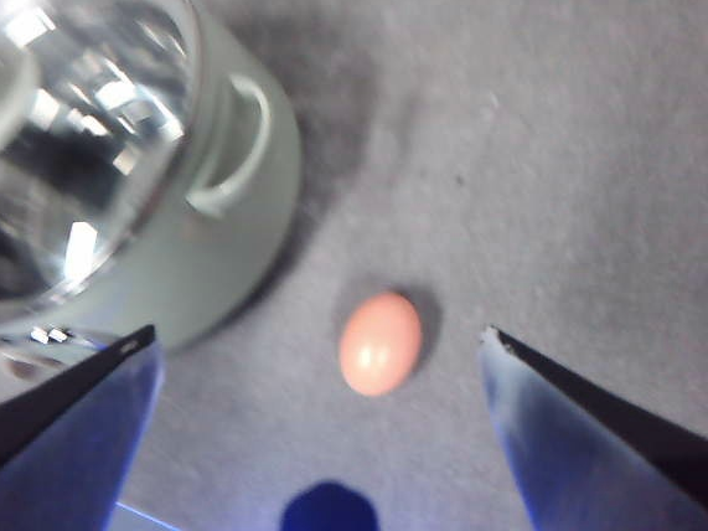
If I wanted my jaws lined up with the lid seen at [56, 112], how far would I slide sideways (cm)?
18.9 left
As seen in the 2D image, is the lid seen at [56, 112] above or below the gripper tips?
above
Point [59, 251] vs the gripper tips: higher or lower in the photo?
higher
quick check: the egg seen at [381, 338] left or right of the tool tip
right
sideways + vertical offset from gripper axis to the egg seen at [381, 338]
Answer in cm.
3.4 right, then 9.5 down
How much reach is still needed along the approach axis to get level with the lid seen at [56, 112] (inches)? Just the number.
11.5
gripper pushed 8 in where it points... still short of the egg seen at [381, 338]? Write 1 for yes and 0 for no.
0
